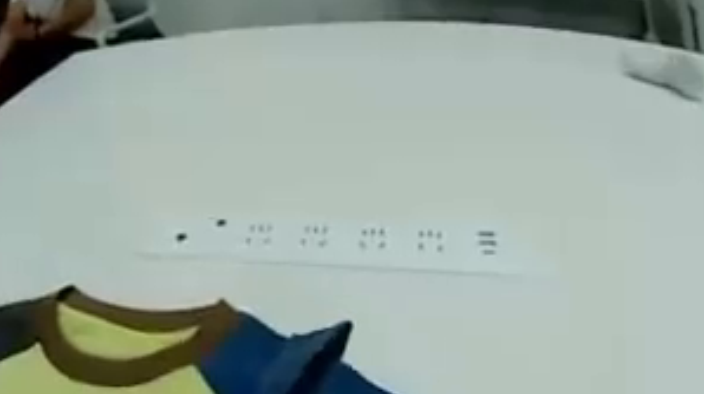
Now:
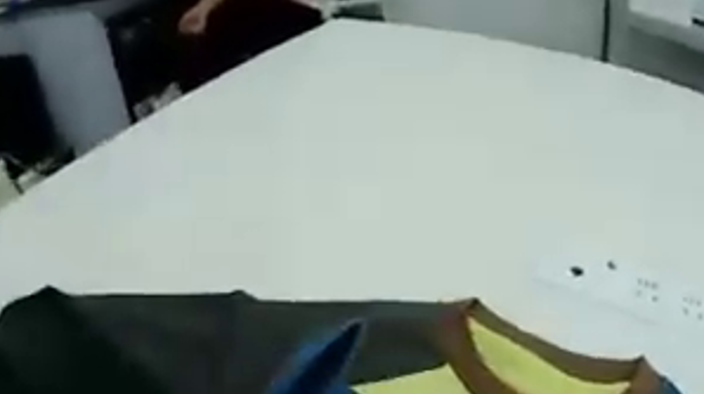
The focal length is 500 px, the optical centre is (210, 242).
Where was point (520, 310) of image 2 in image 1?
[117, 286]
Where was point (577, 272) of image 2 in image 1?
[181, 237]
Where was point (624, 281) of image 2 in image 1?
[233, 233]
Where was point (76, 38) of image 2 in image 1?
out of view
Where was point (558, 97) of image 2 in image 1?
[248, 75]
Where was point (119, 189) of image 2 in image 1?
out of view
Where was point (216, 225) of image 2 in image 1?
out of view
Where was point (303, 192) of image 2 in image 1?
out of view
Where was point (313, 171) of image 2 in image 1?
out of view
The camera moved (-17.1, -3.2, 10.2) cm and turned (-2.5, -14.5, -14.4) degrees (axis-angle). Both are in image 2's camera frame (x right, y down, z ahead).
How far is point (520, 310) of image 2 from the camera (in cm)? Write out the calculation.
Same point in image 1: (117, 286)
Lens distortion: too large to triangulate
Depth by eye ≈ 26.3 cm
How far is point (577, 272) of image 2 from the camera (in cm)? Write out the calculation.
Same point in image 1: (181, 237)
Lens distortion: too large to triangulate
Depth by eye ≈ 27.5 cm
